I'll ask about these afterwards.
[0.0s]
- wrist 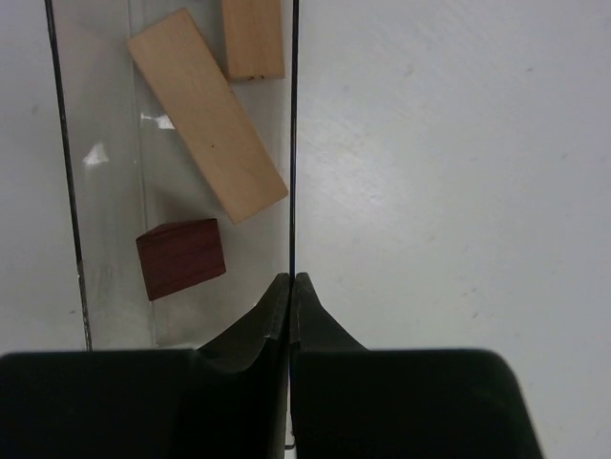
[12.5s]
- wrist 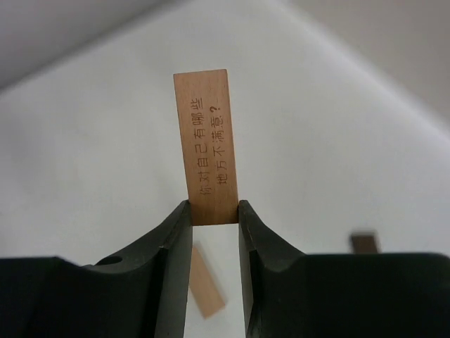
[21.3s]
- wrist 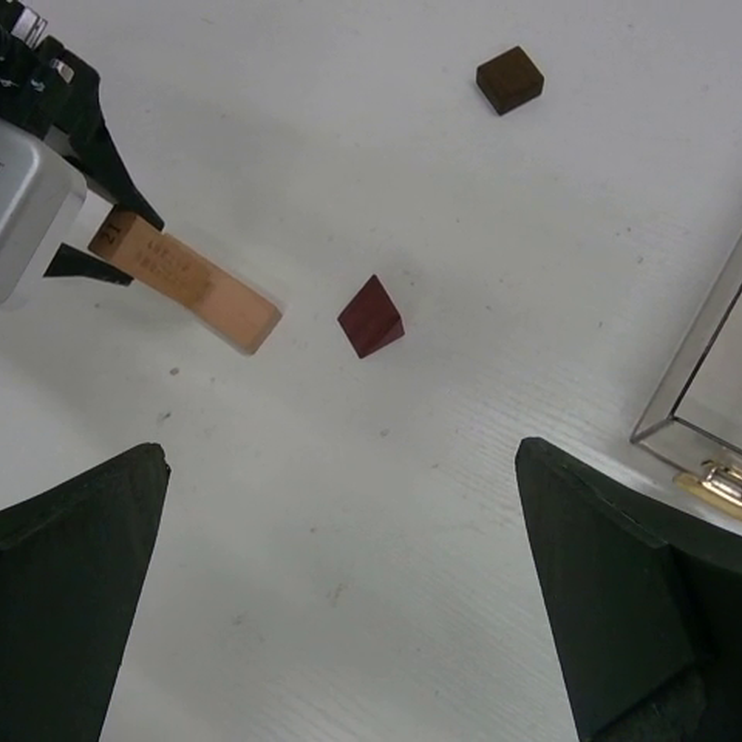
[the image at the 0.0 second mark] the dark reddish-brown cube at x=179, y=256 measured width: 3.6 cm.
